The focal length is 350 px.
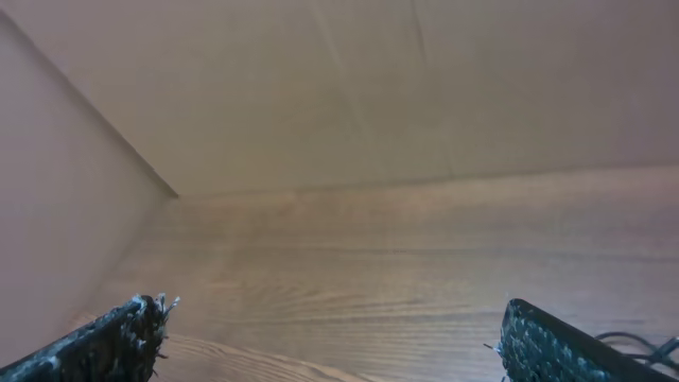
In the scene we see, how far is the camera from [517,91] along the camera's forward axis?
503 mm

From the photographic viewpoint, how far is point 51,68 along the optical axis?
798mm

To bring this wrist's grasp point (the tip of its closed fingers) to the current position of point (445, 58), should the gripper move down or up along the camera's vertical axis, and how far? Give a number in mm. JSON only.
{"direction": "up", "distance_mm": 225}

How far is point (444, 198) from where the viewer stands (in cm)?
63.9

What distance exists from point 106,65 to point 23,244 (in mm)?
459

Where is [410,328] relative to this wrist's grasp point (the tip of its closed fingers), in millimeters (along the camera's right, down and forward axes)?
(108, 169, 407)

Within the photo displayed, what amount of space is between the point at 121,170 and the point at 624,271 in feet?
3.726

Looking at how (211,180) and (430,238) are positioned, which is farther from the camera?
(211,180)

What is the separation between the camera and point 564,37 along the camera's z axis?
0.435 m

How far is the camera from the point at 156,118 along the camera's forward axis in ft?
2.625

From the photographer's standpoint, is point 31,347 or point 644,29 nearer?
point 644,29

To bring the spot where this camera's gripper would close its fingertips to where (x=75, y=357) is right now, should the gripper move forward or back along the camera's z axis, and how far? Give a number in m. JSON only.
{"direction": "back", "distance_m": 0.032}

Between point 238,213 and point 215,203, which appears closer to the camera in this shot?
point 238,213

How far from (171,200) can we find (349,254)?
0.695 meters

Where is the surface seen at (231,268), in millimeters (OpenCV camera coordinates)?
(-227, 173, 746)

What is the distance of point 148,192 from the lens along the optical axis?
3.437 feet

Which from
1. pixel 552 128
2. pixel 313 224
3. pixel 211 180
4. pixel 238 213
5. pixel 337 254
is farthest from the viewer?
pixel 211 180

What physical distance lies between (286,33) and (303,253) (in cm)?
40.3

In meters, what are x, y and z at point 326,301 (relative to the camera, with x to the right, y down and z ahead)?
(-0.017, 0.194, 0.592)

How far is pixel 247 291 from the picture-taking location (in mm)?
681

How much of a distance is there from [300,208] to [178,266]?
0.333m

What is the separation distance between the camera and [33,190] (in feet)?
2.622

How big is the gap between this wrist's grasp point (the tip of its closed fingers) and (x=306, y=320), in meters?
0.524

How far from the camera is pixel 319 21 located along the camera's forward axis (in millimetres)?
516

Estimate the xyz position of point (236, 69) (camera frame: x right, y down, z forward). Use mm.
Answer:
(-183, -219, 627)

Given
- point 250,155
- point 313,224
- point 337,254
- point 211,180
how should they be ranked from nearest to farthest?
point 337,254
point 313,224
point 250,155
point 211,180

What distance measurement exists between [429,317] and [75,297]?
2.935ft
